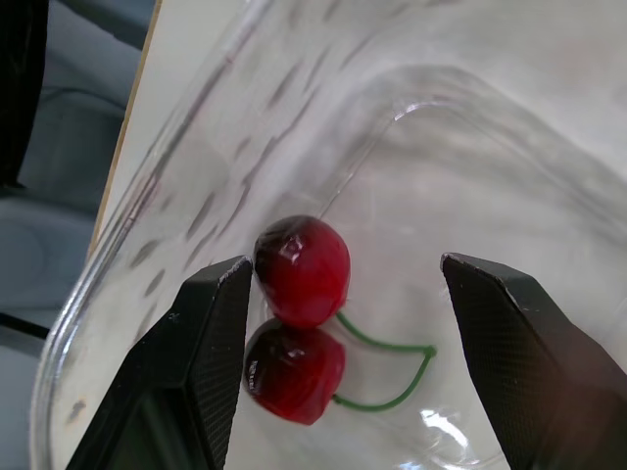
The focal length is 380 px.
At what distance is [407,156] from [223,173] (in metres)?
0.060

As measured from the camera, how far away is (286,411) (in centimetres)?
10.7

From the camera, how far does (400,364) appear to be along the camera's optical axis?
12.9 centimetres

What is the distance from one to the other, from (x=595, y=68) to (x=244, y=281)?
12.4cm

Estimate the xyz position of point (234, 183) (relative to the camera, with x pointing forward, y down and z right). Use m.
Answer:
(0.126, -0.017, -0.026)

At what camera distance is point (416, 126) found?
124mm

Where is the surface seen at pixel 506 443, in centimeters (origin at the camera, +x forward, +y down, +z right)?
(7.3, 3.9, 3.7)

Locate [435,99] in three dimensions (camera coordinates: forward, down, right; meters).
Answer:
(0.122, -0.044, 0.039)

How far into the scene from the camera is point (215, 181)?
0.413 feet

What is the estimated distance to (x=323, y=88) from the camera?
0.123m

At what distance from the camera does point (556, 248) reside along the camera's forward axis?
124mm

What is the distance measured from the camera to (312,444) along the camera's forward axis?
0.132m

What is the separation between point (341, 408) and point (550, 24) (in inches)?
5.53

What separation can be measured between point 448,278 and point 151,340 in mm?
81

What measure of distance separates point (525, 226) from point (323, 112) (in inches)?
2.96

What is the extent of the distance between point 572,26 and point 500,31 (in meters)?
0.022

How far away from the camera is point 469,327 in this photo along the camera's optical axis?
0.297 ft

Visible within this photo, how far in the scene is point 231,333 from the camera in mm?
85
